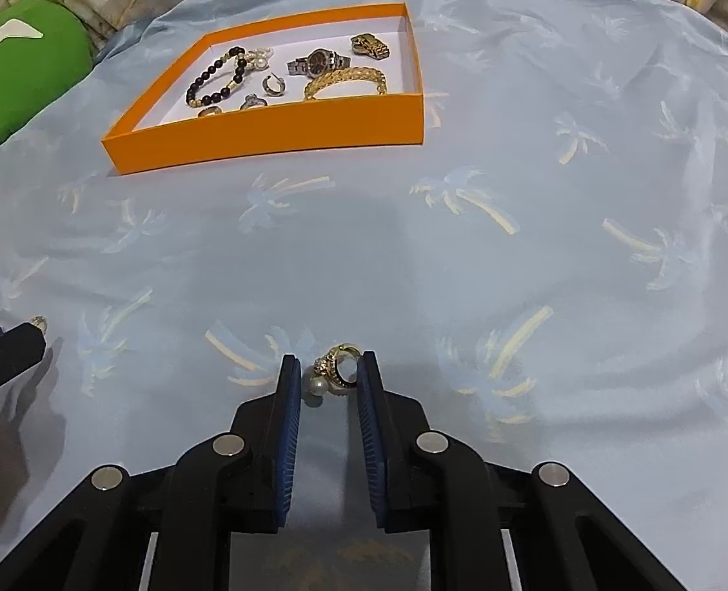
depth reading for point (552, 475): 71 millimetres
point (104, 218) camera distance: 206 millimetres
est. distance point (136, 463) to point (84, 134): 332 millimetres
